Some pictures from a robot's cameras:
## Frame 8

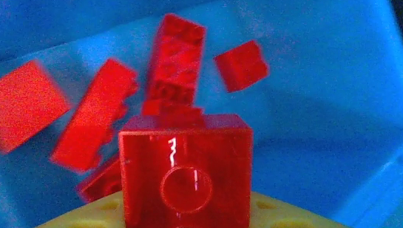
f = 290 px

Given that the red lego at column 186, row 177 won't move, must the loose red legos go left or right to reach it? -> Right.
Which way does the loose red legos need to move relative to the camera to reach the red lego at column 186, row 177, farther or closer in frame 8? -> Closer.
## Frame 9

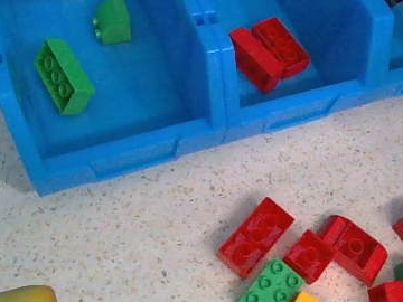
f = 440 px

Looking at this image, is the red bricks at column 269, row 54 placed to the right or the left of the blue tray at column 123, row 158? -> Right.
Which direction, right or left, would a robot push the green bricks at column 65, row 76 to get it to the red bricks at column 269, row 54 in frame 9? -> Right.
